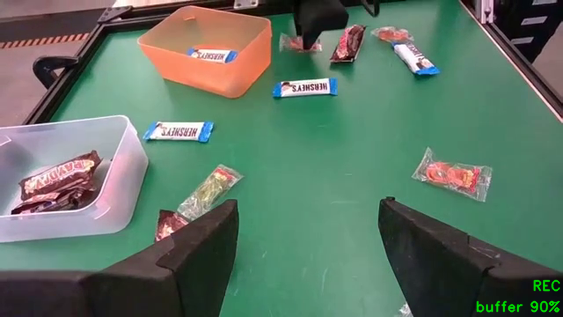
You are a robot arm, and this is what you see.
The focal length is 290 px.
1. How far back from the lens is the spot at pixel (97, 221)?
28 cm.
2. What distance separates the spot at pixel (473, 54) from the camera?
44 cm.
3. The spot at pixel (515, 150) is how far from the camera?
33 cm.
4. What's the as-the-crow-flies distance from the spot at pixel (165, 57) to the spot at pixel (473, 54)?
47 cm.
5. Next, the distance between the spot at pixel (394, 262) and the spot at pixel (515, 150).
33 cm.
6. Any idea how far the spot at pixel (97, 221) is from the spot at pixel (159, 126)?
16 cm.
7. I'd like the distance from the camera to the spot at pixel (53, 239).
32 cm.
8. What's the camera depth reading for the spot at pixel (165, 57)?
42 cm.
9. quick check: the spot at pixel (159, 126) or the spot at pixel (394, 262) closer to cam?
The spot at pixel (394, 262).
